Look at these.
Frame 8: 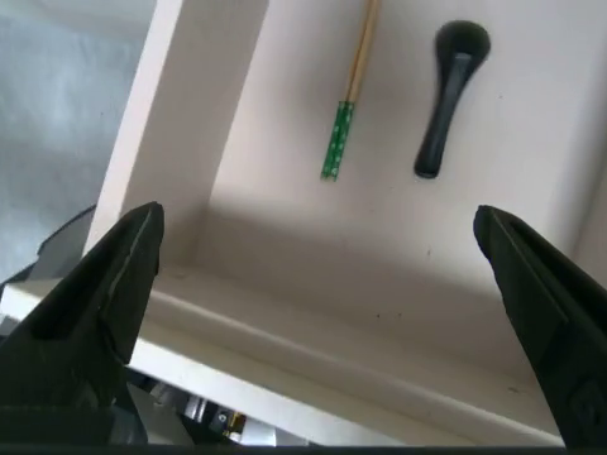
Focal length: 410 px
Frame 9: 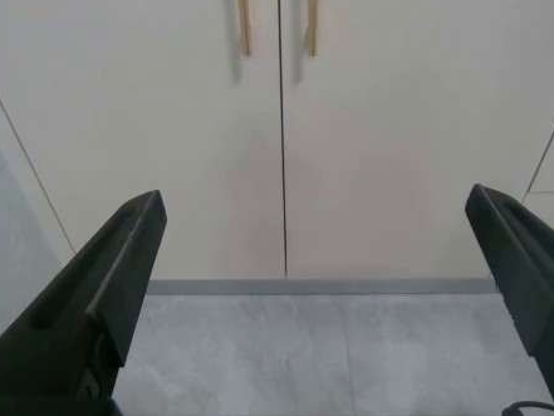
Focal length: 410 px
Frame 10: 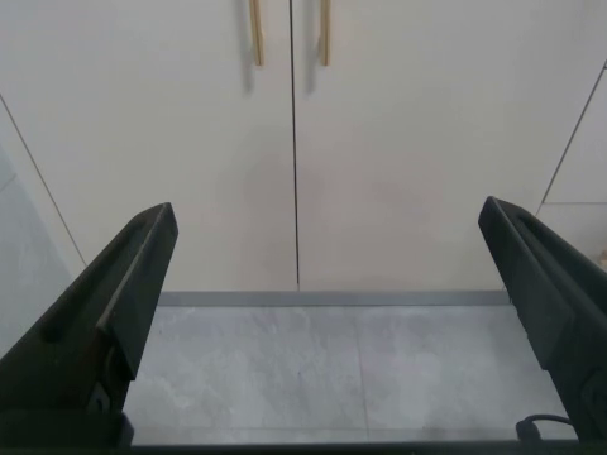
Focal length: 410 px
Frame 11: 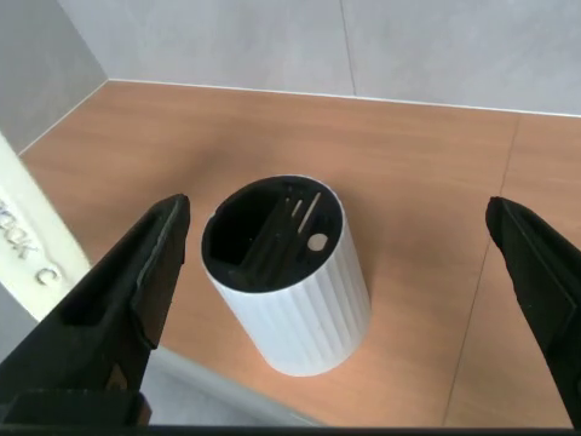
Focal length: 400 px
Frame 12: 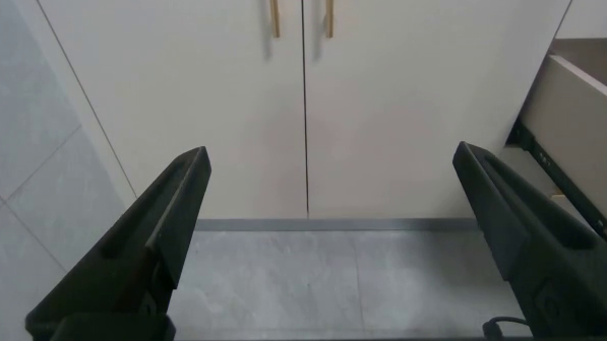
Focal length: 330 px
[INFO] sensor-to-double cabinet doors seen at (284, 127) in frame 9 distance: 61.4 centimeters
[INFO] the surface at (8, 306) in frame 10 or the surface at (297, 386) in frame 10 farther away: The surface at (297, 386) in frame 10
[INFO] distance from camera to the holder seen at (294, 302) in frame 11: 36.7 centimeters
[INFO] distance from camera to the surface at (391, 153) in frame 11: 72.1 centimeters
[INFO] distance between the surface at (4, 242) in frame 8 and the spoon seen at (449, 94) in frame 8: 98.2 centimeters
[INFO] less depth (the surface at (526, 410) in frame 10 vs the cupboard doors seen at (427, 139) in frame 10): The cupboard doors seen at (427, 139) in frame 10
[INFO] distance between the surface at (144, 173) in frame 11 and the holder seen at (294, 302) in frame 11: 66.6 centimeters
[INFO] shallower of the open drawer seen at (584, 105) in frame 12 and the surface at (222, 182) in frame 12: The open drawer seen at (584, 105) in frame 12
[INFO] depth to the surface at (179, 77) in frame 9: 56.7 centimeters
